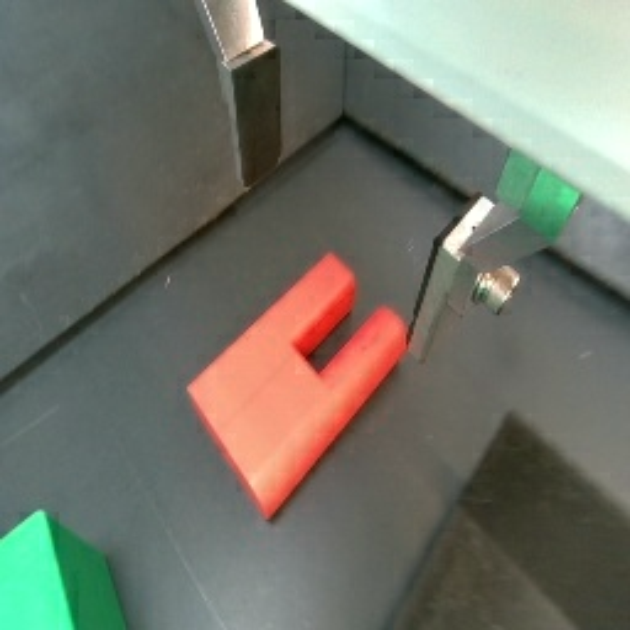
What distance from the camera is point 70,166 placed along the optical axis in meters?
0.228

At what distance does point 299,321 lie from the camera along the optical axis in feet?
0.682

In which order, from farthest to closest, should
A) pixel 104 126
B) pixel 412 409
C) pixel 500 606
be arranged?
1. pixel 104 126
2. pixel 412 409
3. pixel 500 606

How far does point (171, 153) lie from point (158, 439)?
0.466 ft

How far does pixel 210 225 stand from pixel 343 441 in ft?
0.511

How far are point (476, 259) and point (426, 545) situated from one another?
0.114m

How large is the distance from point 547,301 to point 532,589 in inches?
5.31

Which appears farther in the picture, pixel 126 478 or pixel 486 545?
pixel 126 478

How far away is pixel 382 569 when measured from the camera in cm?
17.1

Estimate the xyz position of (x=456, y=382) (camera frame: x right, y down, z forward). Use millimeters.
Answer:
(83, 27, 214)

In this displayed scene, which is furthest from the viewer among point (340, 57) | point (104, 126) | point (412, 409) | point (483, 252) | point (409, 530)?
point (340, 57)

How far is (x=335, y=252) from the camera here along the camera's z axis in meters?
0.265

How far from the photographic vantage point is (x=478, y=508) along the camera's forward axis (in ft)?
0.563

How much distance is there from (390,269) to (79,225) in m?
0.195

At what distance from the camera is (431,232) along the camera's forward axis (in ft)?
0.888

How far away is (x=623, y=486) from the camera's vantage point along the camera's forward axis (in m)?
0.185

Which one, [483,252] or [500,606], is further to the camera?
[500,606]

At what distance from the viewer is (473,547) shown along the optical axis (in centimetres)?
16.8

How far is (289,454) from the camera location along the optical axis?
0.174 meters

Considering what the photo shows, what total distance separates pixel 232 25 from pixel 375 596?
0.601 ft

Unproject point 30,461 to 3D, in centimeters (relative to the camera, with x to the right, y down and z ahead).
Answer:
(-14.5, 5.6, 19.9)

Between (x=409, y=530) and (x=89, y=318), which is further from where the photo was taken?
(x=89, y=318)

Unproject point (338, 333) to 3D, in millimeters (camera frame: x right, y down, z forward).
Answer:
(19, 7, 232)
